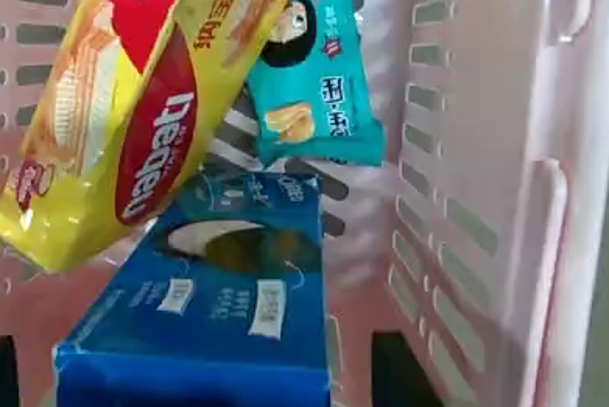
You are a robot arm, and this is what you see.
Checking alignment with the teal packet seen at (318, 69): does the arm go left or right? Pretty sure it's right.
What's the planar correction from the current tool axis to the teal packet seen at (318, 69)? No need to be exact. The gripper should go 0.04 m to the right and 0.07 m up.
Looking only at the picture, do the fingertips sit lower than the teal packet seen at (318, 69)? Yes.
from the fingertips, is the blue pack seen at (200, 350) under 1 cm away No
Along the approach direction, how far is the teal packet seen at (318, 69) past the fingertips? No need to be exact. 0.10 m or so.
